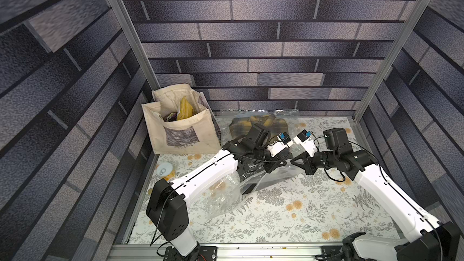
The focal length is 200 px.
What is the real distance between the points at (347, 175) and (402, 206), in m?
0.146
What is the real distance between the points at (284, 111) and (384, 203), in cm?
83.2
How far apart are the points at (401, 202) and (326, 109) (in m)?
0.860
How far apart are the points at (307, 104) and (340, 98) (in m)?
0.195
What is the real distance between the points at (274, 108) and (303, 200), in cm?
58.1
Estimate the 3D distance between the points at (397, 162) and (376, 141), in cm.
18.7
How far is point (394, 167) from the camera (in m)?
0.937
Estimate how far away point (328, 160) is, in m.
0.635
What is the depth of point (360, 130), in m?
1.237
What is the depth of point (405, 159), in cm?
86.7
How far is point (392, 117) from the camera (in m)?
0.953
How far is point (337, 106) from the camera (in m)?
1.223
